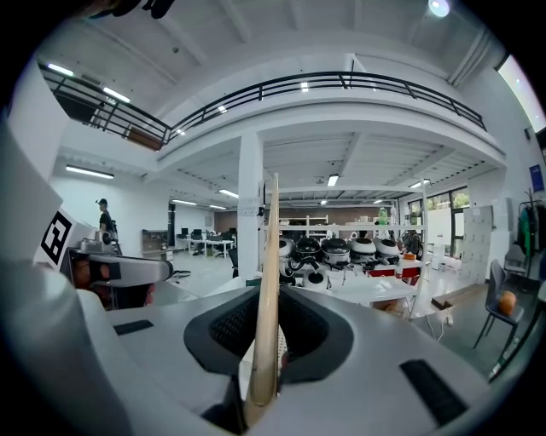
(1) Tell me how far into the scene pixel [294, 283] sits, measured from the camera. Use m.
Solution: About 1.560 m.
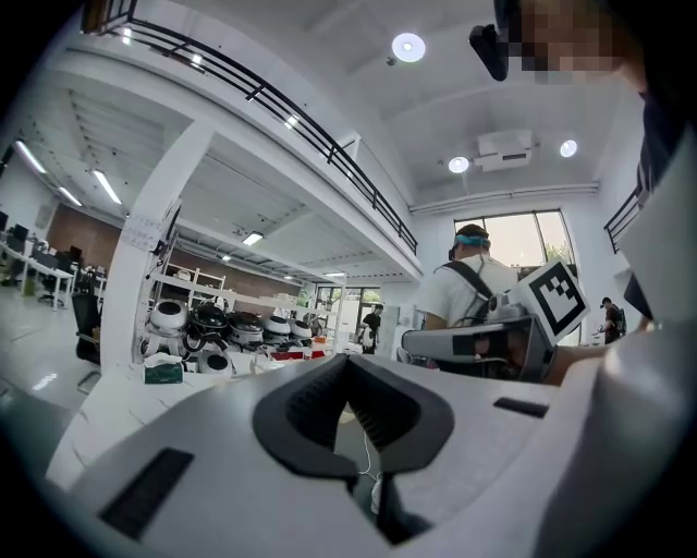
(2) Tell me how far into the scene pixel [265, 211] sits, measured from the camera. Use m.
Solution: About 2.451 m.
